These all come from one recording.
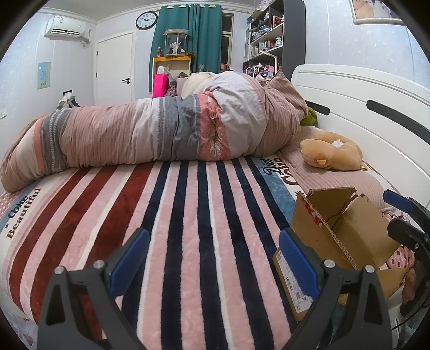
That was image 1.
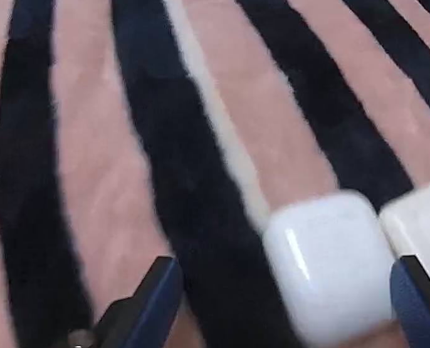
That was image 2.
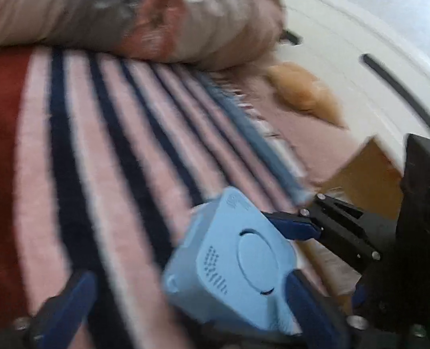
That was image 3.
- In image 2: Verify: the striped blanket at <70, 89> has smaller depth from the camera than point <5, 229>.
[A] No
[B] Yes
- [A] No
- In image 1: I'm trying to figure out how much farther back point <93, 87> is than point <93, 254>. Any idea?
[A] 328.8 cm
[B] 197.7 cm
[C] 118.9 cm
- [B] 197.7 cm
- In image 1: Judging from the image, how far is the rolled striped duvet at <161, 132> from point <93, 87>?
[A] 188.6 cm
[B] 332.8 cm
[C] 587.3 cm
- [B] 332.8 cm
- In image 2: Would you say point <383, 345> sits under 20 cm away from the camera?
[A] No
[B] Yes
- [B] Yes
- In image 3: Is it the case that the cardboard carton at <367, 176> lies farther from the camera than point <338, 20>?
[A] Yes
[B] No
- [B] No
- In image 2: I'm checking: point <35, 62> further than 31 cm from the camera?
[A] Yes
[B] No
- [B] No
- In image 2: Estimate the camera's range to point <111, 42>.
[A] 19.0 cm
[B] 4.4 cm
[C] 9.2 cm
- [A] 19.0 cm
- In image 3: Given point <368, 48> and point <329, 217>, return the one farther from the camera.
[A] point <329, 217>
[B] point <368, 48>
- [B] point <368, 48>
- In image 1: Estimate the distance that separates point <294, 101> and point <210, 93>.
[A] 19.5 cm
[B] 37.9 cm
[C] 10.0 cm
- [B] 37.9 cm
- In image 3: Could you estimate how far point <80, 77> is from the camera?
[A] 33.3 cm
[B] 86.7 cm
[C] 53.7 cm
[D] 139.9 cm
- [A] 33.3 cm
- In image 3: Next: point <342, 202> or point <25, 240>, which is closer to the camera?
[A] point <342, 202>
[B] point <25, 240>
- [B] point <25, 240>
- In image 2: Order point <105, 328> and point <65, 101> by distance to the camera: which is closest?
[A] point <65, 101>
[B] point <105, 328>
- [B] point <105, 328>
